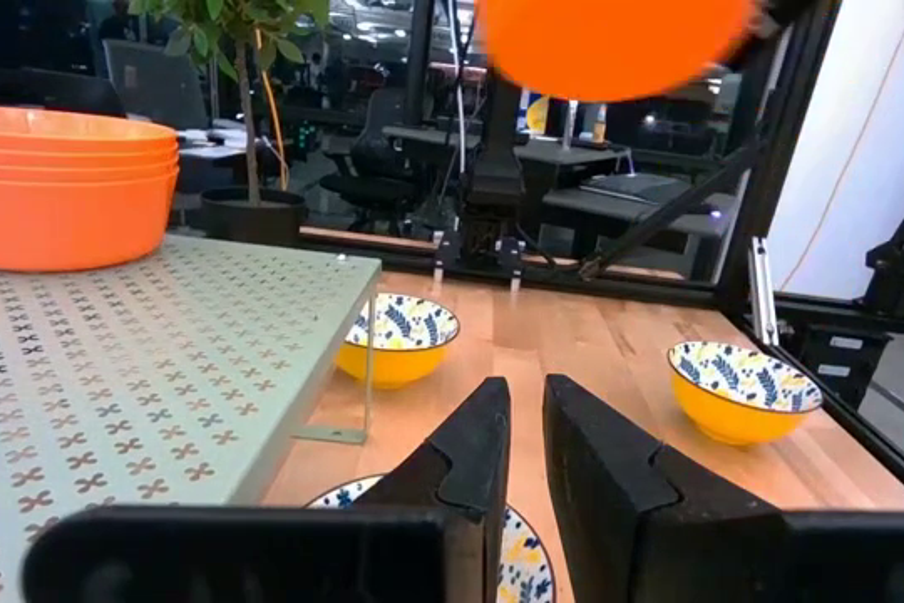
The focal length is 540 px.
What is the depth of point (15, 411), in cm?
16.2
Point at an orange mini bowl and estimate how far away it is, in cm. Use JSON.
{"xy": [22, 226], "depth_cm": 25.3}
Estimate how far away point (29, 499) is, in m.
0.13
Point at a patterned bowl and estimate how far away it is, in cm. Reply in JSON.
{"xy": [528, 578], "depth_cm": 23.4}
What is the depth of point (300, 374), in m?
0.20
